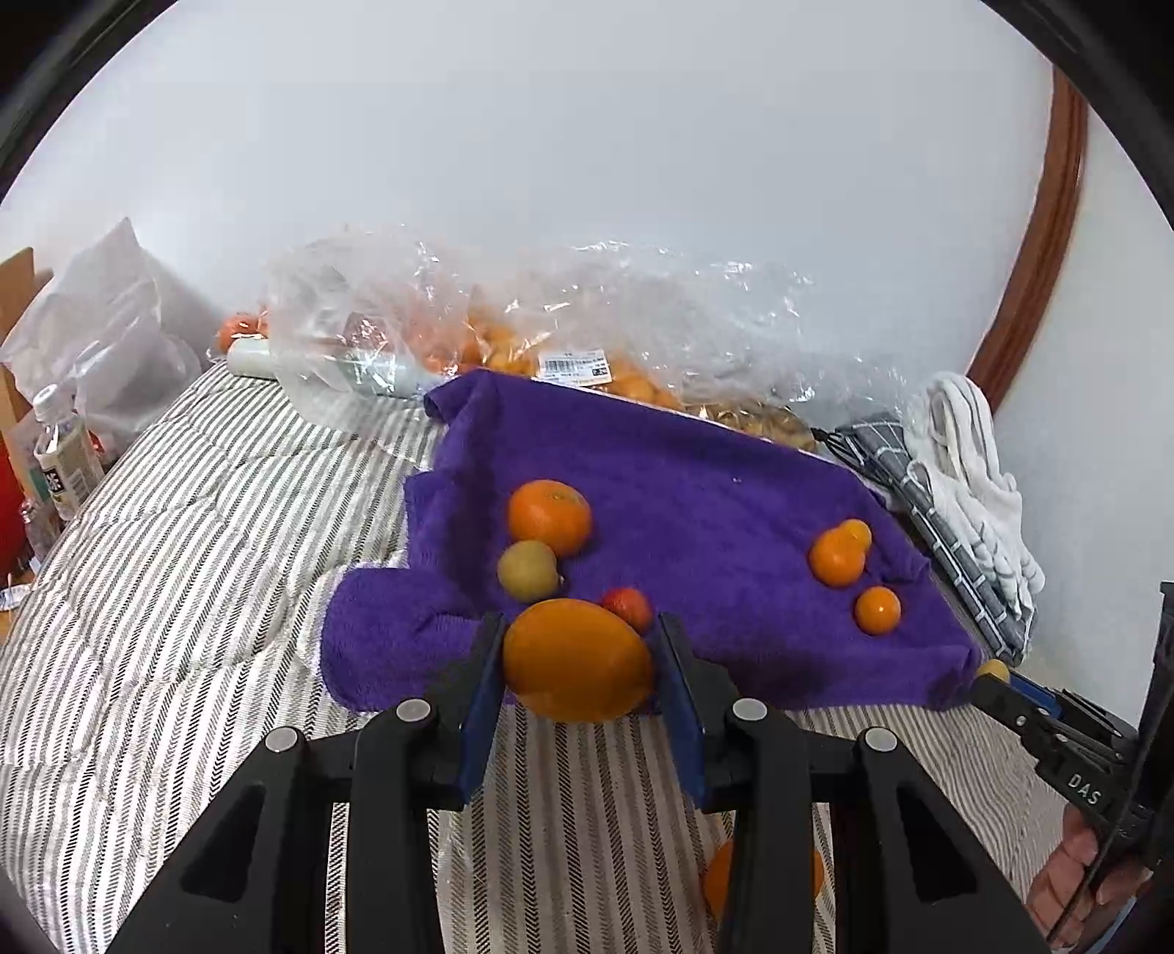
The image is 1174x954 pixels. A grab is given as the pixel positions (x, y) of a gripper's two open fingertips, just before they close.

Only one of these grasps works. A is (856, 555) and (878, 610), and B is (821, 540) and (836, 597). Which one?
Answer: B

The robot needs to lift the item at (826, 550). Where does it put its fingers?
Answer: [[795, 561], [863, 578]]

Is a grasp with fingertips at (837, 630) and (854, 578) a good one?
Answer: No

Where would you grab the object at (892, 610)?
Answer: [[842, 598], [893, 647]]

